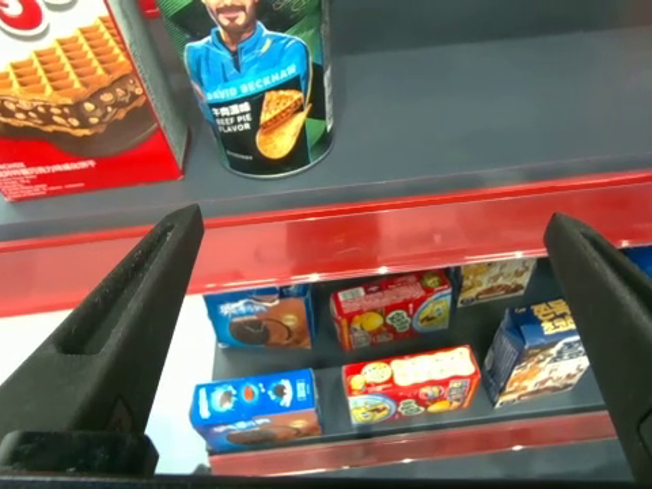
**Point to a green can, then give the depth in cm.**
x=260, y=82, 20.0 centimeters

**Q: distance between pixel x=651, y=404 and the waffle box at x=40, y=88?**
23.8 centimeters

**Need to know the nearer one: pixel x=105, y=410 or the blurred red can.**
not in this picture

**Farther one, pixel x=485, y=117 or pixel x=288, y=383?**
pixel x=288, y=383

